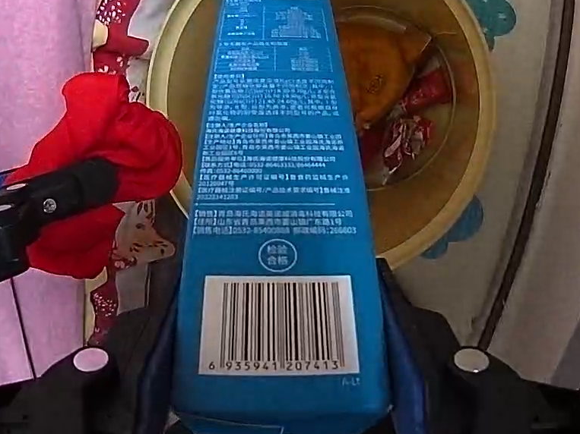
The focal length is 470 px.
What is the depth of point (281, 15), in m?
0.166
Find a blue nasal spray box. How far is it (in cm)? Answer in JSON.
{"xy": [280, 316], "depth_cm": 9.8}
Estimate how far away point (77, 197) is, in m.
0.155
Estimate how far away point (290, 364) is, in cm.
9.1
